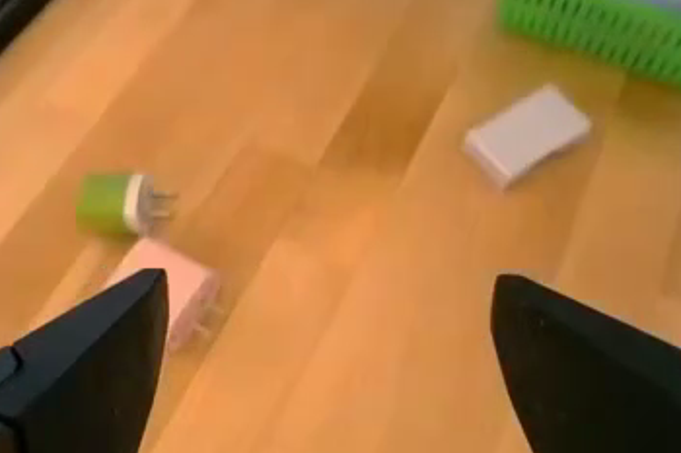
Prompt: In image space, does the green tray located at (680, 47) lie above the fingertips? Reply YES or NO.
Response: YES

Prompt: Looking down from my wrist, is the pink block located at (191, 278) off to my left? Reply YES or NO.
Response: YES

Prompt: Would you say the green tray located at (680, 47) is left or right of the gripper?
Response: right

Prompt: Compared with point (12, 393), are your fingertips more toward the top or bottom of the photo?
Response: top

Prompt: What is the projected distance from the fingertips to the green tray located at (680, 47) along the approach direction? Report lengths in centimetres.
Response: approx. 25.5 centimeters

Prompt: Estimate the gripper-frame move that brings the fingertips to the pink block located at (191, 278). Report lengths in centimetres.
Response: left: 4.9 centimeters, down: 9.3 centimeters and forward: 18.2 centimeters

